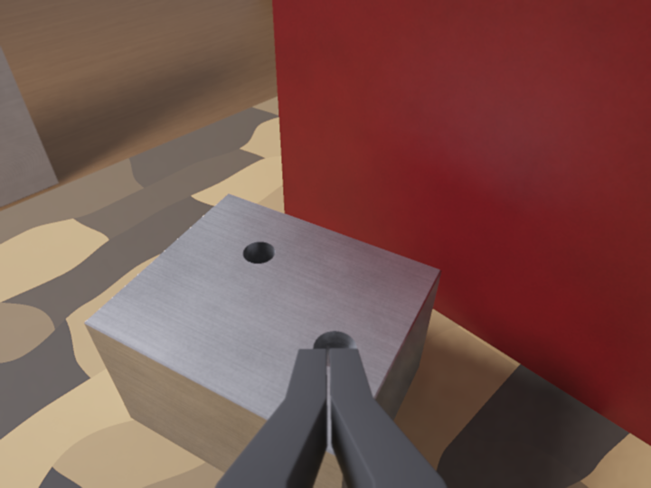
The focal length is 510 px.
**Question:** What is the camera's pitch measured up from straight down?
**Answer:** about 47°

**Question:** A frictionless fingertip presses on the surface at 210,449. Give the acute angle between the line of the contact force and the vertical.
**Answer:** about 90°

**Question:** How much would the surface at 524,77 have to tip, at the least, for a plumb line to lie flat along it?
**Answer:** about 0°

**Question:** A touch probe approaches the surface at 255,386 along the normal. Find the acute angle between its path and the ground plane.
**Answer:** about 90°

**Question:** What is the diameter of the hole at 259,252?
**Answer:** about 1 cm

